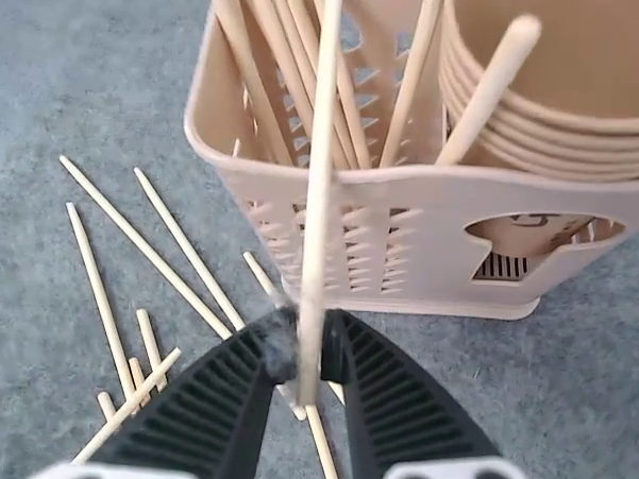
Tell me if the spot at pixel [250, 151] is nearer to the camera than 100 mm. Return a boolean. False
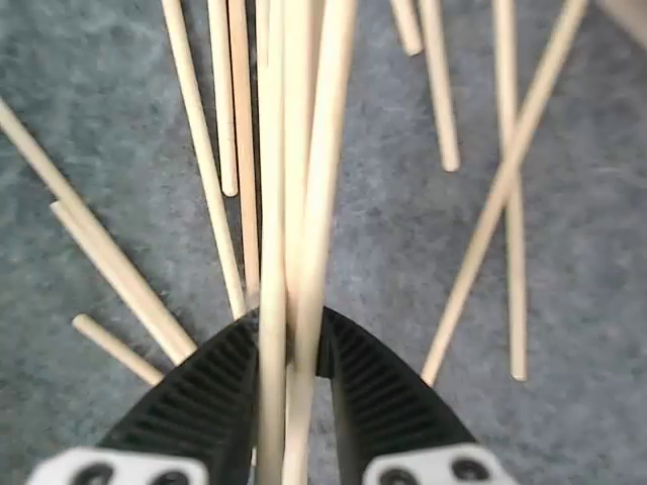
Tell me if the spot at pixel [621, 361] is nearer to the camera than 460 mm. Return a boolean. True
